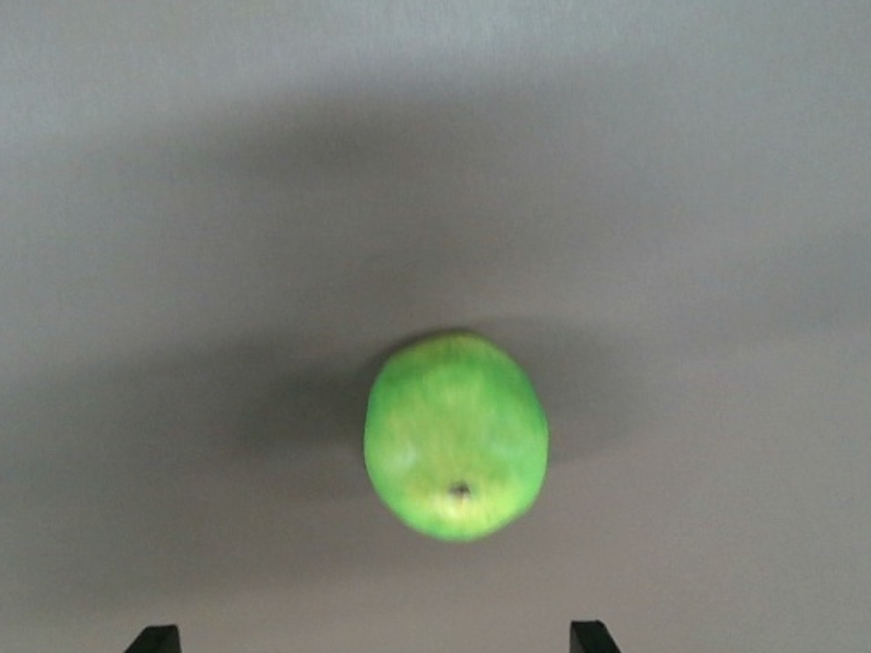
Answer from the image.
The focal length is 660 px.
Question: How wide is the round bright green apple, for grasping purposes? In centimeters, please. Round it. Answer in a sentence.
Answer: I'd estimate 7 centimeters.

